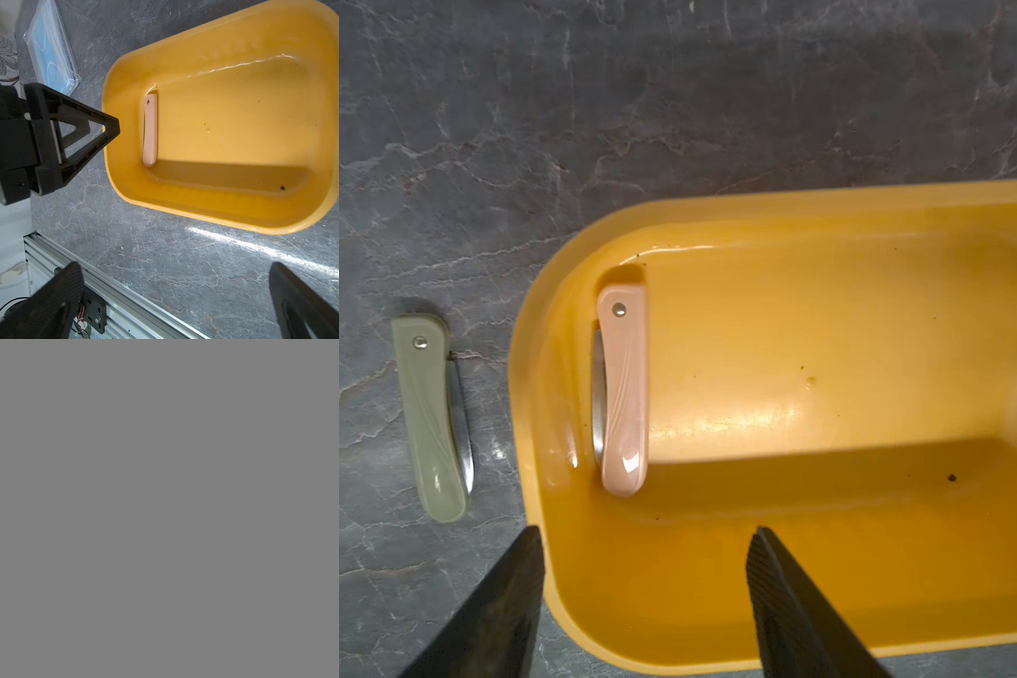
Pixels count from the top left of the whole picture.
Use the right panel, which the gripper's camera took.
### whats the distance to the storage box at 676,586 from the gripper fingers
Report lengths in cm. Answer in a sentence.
From the end effector fingertips to the storage box at 676,586 it is 8.1 cm.

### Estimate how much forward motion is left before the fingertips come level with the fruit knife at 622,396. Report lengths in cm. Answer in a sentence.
The approach depth from the fingertips to the fruit knife at 622,396 is about 7.8 cm.

